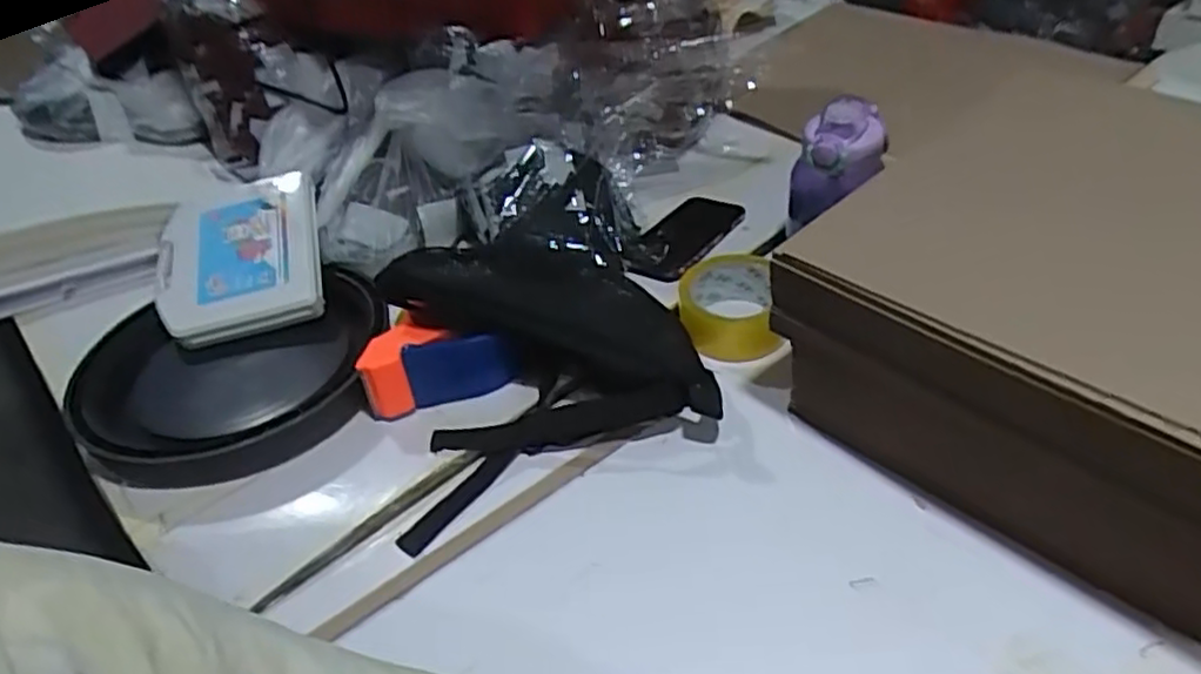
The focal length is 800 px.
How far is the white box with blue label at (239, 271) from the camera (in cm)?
84.9
